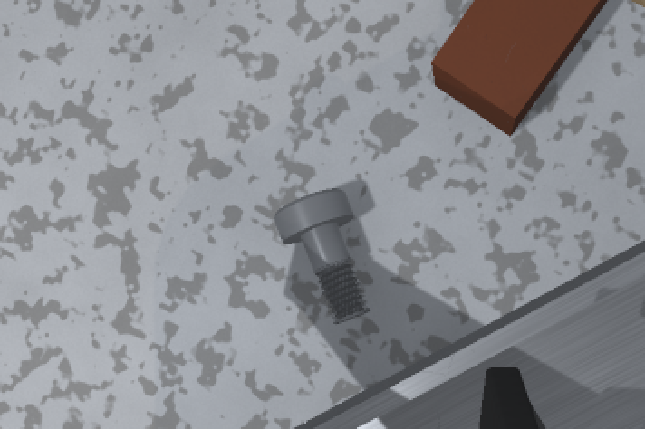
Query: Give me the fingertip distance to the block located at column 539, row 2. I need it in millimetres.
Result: About 144 millimetres
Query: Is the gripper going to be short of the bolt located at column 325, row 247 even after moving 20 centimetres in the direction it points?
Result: Nope
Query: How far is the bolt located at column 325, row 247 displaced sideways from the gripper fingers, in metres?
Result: Right 0.016 metres
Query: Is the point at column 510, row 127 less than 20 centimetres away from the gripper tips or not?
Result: Yep
